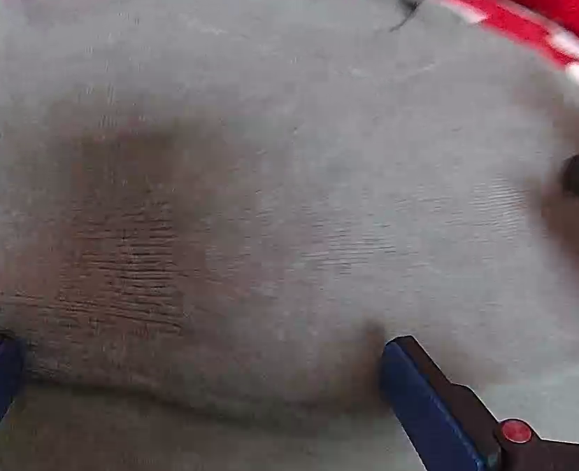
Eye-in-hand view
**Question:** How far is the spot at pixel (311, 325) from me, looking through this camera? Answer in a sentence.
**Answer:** In camera coordinates, the spot at pixel (311, 325) has a depth of 13 centimeters.

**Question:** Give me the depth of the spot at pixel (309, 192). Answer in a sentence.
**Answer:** Judging by eye, the spot at pixel (309, 192) is 15 centimeters from the camera.

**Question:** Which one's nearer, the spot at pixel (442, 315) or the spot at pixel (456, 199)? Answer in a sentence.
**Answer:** In the comparison between the spot at pixel (442, 315) and the spot at pixel (456, 199), the closer to the camera is the spot at pixel (442, 315).

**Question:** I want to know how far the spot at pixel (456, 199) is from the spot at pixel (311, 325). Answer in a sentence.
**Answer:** The Euclidean distance from the spot at pixel (456, 199) to the spot at pixel (311, 325) measures 8 centimeters.

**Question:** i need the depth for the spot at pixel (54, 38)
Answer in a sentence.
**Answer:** Seen from the camera, the spot at pixel (54, 38) lies at a depth of 15 centimeters.

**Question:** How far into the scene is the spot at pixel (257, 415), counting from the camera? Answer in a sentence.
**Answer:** The distance from the camera to the spot at pixel (257, 415) is 11 centimeters.

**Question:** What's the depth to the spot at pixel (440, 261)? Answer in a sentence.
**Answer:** The range from the camera to the spot at pixel (440, 261) is 15 centimeters.

